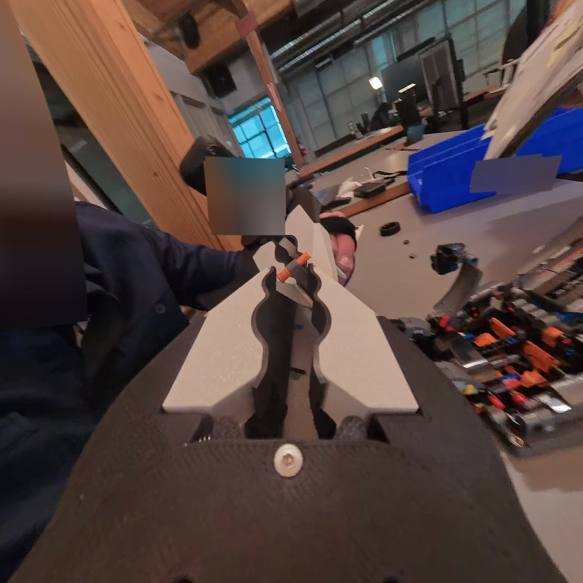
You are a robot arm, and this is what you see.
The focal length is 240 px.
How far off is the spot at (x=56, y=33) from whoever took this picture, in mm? about 520 mm
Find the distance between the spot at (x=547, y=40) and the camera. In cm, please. about 27.7 cm
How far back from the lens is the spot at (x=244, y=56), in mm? about 4773 mm
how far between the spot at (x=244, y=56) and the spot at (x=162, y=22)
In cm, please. about 174.4 cm
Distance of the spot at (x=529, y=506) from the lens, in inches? about 5.7 in
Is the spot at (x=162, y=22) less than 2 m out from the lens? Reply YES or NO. NO
